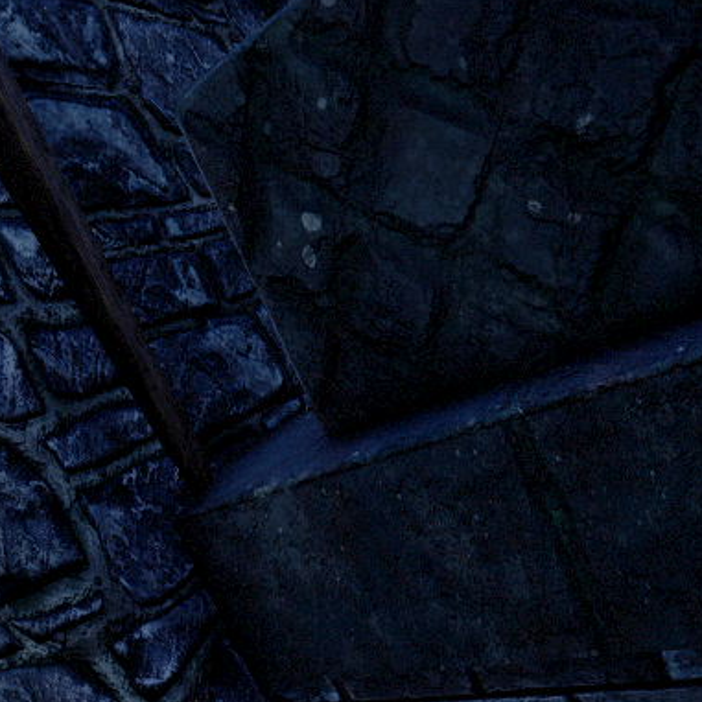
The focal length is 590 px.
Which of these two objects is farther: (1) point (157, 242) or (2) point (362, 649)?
(1) point (157, 242)

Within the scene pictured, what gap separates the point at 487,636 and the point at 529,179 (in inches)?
38.2

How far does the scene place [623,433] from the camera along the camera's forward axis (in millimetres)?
1026

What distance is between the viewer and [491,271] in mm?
1327

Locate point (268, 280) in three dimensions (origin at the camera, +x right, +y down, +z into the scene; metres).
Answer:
(-0.22, -0.18, 1.56)

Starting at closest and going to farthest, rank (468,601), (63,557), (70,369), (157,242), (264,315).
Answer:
(468,601), (63,557), (70,369), (157,242), (264,315)

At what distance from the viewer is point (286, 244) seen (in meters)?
1.51

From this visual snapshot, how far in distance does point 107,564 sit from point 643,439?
118 centimetres

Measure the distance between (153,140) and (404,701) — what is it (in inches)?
85.7

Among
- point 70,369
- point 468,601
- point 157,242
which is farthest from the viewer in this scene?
point 157,242

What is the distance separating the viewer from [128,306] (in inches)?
70.8

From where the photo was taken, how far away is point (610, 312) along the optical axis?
125cm

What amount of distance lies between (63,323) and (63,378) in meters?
0.15

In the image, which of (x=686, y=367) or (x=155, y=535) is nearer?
(x=686, y=367)

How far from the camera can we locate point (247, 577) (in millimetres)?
1474

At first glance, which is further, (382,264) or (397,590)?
(382,264)

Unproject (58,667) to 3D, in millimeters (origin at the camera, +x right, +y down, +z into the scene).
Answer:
(-711, 770, 1365)

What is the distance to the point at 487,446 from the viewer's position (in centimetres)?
113

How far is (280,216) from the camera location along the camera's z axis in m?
1.50

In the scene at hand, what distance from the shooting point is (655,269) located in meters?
1.20

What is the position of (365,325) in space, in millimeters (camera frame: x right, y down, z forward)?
(36, -60, 1480)

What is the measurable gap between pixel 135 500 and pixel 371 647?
2.26 feet

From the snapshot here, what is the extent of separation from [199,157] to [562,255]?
0.93 metres
